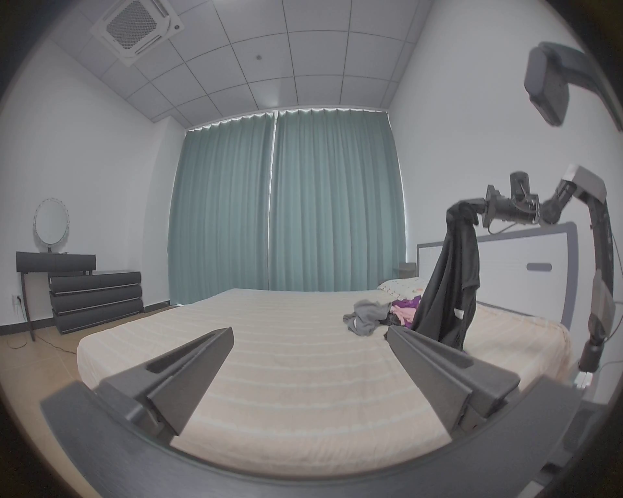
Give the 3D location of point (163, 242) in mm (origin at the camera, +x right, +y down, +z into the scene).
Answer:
(-2182, -97, 1993)

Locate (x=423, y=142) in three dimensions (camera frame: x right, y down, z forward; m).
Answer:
(1.150, -1.086, 1.340)

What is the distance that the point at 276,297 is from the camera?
1.36m

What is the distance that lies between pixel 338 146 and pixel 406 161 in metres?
0.90

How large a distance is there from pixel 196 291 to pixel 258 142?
7.468 feet

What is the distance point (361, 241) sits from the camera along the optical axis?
196.9cm

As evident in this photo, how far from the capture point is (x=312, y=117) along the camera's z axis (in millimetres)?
2051

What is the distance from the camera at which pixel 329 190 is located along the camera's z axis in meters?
2.00

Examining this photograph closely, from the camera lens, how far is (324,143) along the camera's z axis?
2.03m

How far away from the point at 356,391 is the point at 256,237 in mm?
1927

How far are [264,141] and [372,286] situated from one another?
7.891 ft

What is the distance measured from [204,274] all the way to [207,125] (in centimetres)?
241.7

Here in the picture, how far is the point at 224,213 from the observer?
205.4 centimetres

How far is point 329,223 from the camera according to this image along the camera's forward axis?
199.0 centimetres

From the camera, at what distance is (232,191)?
2058 millimetres

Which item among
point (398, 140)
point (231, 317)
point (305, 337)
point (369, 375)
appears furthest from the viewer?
point (398, 140)

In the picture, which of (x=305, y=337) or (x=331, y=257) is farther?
(x=331, y=257)

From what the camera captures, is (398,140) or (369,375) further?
(398,140)

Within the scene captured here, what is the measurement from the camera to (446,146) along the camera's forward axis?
1.01 meters

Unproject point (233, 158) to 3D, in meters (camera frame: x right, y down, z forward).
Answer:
(-1.099, -1.277, 2.076)

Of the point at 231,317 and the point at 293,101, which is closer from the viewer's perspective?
the point at 231,317

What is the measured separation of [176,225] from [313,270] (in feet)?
6.98

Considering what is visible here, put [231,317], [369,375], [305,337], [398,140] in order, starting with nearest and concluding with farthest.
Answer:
[369,375], [305,337], [231,317], [398,140]
